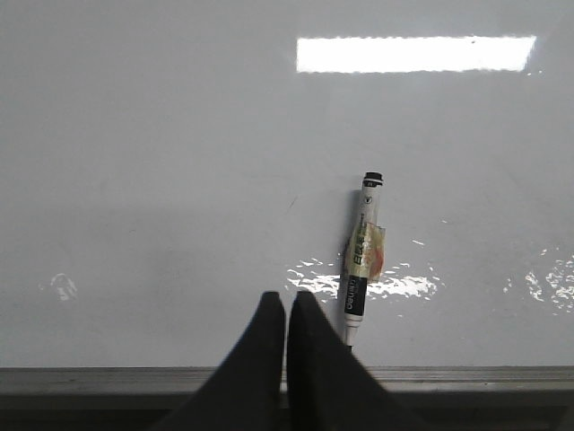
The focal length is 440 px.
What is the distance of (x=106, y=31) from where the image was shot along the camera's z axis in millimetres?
364

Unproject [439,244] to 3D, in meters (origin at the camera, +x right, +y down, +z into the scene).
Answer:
(0.124, 0.038, 0.362)

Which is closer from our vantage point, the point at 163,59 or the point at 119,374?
the point at 119,374

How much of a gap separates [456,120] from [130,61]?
0.899 feet

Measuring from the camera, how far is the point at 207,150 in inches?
14.16

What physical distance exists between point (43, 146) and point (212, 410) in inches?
13.73

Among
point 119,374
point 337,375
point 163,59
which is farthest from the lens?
point 163,59

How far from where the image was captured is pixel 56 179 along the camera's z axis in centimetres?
35.0

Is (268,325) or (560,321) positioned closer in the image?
(268,325)

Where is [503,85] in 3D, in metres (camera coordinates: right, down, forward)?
(0.183, -0.095, 0.378)

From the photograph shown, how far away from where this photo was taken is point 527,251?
0.37 m

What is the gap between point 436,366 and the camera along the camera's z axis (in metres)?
0.35

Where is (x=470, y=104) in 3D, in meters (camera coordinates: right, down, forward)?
(0.154, -0.078, 0.375)

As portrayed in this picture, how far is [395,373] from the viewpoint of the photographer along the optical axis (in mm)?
349

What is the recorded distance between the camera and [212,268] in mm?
350

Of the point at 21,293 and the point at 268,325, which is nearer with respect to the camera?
the point at 268,325

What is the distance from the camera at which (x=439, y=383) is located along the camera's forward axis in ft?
1.14

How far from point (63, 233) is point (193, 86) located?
0.15 m

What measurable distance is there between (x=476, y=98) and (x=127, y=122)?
29.0 cm

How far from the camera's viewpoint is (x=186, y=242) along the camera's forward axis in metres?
0.35

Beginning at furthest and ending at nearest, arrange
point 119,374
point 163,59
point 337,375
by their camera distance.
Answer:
1. point 163,59
2. point 119,374
3. point 337,375

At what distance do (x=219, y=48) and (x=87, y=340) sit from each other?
9.94 inches

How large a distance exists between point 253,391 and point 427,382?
0.32 m
